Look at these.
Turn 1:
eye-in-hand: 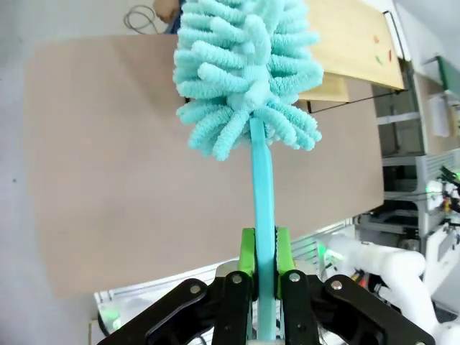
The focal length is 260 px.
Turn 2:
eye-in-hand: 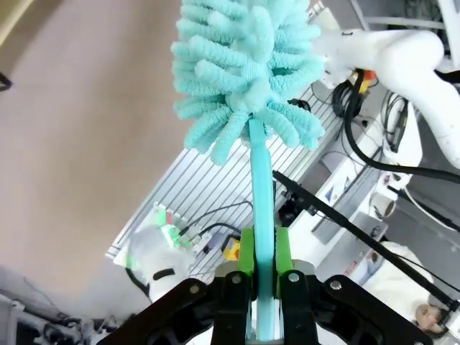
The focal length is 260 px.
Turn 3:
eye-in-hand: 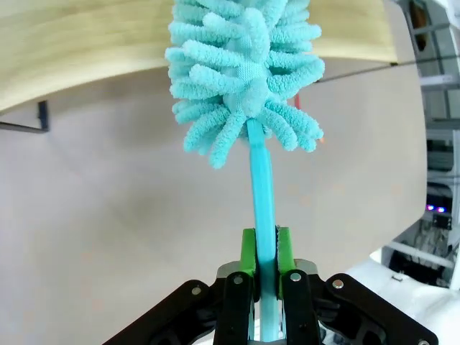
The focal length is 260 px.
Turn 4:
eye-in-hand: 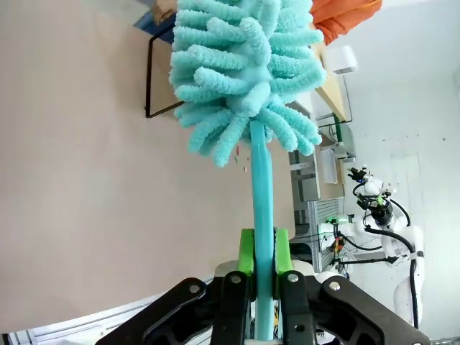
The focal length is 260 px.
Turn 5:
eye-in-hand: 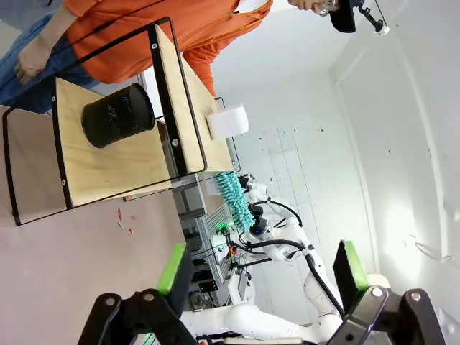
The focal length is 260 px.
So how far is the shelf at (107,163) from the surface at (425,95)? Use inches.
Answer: 85.6 in.
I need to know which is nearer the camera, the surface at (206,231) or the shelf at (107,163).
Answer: The shelf at (107,163).
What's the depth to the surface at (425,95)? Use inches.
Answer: 62.1 in.
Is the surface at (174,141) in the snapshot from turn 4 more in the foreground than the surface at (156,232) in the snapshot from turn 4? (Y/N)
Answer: N.
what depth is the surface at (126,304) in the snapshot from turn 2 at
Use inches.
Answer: 68.9 in.
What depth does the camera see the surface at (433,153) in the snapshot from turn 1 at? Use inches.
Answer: 58.3 in.
